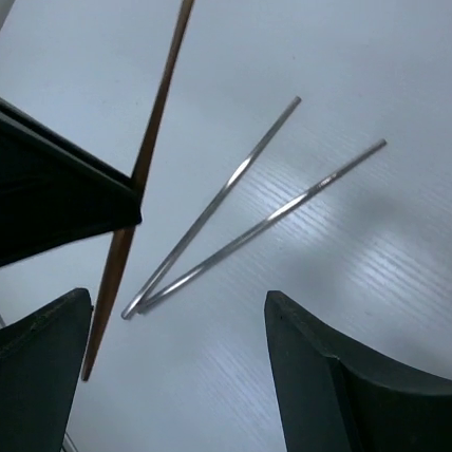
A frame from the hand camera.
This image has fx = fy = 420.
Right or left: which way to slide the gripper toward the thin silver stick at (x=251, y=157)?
right
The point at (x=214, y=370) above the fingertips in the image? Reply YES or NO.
NO
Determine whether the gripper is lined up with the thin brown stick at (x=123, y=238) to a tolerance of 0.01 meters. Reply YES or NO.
NO
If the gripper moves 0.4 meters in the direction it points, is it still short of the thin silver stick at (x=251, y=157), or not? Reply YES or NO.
NO
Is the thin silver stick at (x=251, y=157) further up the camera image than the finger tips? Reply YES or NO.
YES
